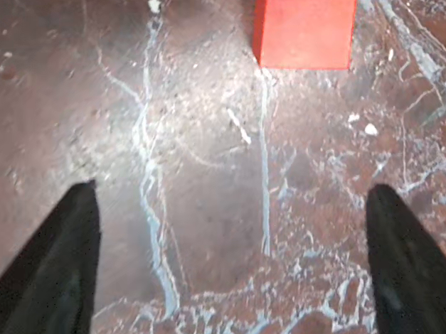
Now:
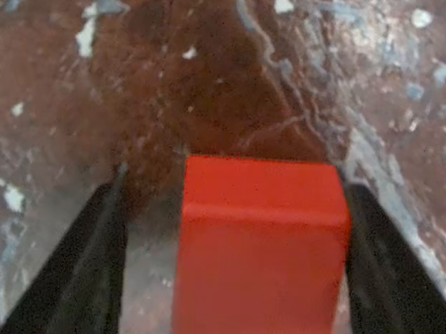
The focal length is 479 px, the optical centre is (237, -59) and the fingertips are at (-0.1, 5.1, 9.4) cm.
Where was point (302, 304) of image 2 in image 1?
[332, 30]
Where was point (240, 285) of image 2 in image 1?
[297, 18]
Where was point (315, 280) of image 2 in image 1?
[337, 12]
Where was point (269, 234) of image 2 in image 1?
out of view
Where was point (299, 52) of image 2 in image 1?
out of view
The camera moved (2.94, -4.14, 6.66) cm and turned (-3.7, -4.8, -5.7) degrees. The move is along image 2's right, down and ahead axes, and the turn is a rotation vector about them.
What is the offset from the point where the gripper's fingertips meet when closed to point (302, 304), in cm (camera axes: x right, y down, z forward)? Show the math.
In image 1: (332, 30)
Lens distortion: small
With the camera's turn undone = (332, 30) rotated by (3.7, 4.8, 5.7) degrees = (365, 11)
Shift in y = 11 - 304 = -293 px
Pixels from centre = 11 - (-59) = 70 px
Depth = (focal length * move down - pixels from centre * move ahead) / shift = (479 * (-4.14) - 70 * 6.66) / (-293) = (-1983.06 - 466.2) / (-293) = -2449.26 / (-293) = 8.4 cm
Right of the camera ~ 1.1 cm
Down from the camera ~ 5.9 cm
From the fingertips = (right, down, depth) - fingertips = (1.1, 5.9, 8.4) - (-0.1, 5.1, 9.4) = (1.2, 0.8, -1.0) cm
Between the fingers? yes
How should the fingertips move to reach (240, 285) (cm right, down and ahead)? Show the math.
In image 1: (297, 18)
Lens distortion: small
With the camera's turn undone = (297, 18) rotated by (3.7, 4.8, 5.7) degrees = (331, -5)
Shift in y = -5 - 285 = -290 px
Pixels from centre = -5 - (-59) = 54 px
Depth = (focal length * move down - pixels from centre * move ahead) / shift = (479 * (-4.14) - 54 * 6.66) / (-290) = (-1983.06 - 359.64) / (-290) = -2342.7 / (-290) = 8.1 cm
Right of the camera ~ 0.1 cm
Down from the camera ~ 5.4 cm
From the fingertips = (right, down, depth) - fingertips = (0.1, 5.4, 8.1) - (-0.1, 5.1, 9.4) = (0.2, 0.3, -1.3) cm
Between the fingers? yes
